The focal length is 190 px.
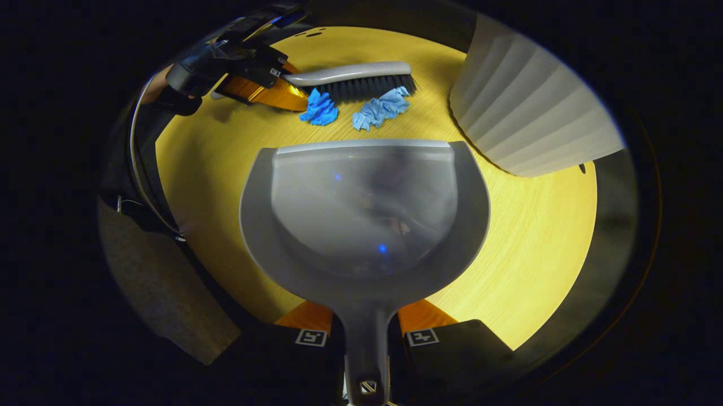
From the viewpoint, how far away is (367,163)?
0.17 meters

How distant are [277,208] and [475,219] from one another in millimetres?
176

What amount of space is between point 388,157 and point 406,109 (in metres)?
0.10

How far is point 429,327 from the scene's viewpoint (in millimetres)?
72

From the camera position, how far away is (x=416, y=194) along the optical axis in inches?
6.25

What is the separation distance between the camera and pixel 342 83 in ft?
0.57

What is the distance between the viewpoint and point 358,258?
149mm

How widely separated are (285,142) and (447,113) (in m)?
0.21

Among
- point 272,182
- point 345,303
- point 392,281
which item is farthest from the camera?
point 272,182

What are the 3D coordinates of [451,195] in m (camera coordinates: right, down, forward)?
(0.083, -0.013, 0.155)

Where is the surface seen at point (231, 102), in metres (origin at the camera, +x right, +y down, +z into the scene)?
(-0.263, -0.240, 0.230)

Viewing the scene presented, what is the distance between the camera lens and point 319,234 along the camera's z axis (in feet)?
0.51

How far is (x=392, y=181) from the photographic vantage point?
16.2 cm

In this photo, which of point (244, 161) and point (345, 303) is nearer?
point (345, 303)

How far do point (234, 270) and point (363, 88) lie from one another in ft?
1.03

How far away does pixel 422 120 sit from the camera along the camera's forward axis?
0.627 feet

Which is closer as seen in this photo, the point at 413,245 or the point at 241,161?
the point at 413,245
